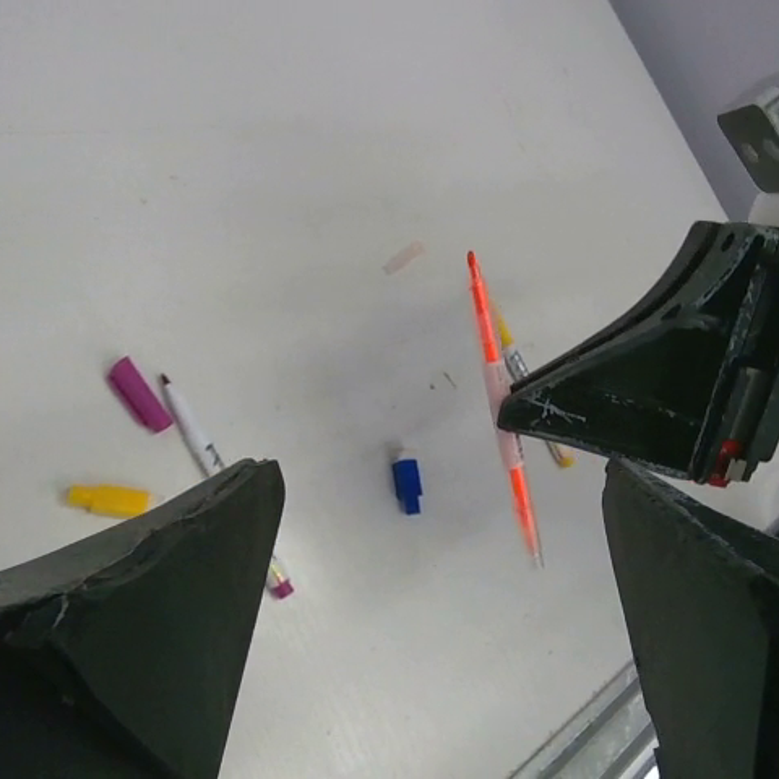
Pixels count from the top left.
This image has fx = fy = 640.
Trimming a strip off just one side edge, which side, left or right, would you crop to cut out the blue cap at (x=406, y=469) but keep the purple cap at (x=124, y=377)?
Answer:
Right.
To separate the purple cap at (x=124, y=377) from the blue cap at (x=406, y=469) by inserting the gripper between them, on which side of the purple cap at (x=124, y=377) does it enter in the image, left or right?
Answer:
Right.
